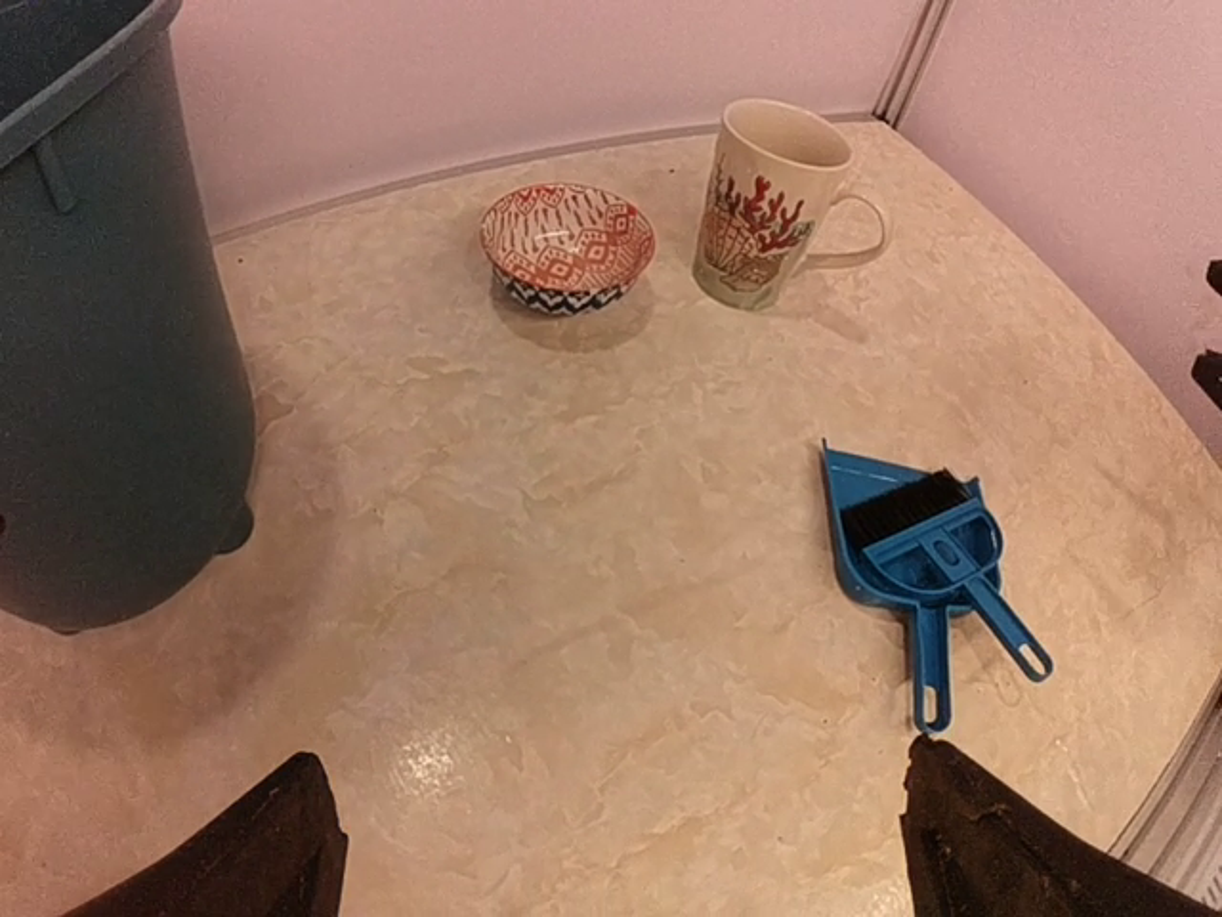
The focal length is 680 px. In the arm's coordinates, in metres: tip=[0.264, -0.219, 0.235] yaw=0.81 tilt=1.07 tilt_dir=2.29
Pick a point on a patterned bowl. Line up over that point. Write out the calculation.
Patterned bowl: pixel (566, 247)
Where the gripper would land: (542, 846)
Offset right in the image ~ 0.001 m
Offset up in the image ~ 0.393 m
Image right, in the arm's axes = (cos(yaw), sin(yaw)) = (cos(0.81), sin(0.81)) = (0.689, 0.724)
Image up, in the arm's axes = (-sin(yaw), cos(yaw)) = (-0.724, 0.689)
Move = offset right * image right + offset up * image up = 0.001 * (0.689, 0.724) + 0.393 * (-0.724, 0.689) = (-0.284, 0.272) m
New position = tip + move = (0.264, -0.219) + (-0.284, 0.272) = (-0.020, 0.053) m
Distance to move = sqrt((-0.284)**2 + 0.272**2) = 0.393 m
Lined up before moving (within 0.02 m)? 0.393 >= 0.02, so no
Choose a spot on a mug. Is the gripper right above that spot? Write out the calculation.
Mug: pixel (783, 163)
Where the gripper would land: (542, 846)
Offset right in the image ~ 0.124 m
Offset up in the image ~ 0.350 m
Image right, in the arm's axes = (cos(yaw), sin(yaw)) = (cos(0.81), sin(0.81)) = (0.689, 0.724)
Image up, in the arm's axes = (-sin(yaw), cos(yaw)) = (-0.724, 0.689)
Move = offset right * image right + offset up * image up = 0.124 * (0.689, 0.724) + 0.350 * (-0.724, 0.689) = (-0.168, 0.331) m
New position = tip + move = (0.264, -0.219) + (-0.168, 0.331) = (0.096, 0.112) m
Distance to move = sqrt((-0.168)**2 + 0.331**2) = 0.371 m
Lined up (within 0.02 m)? 0.371 >= 0.02, so no
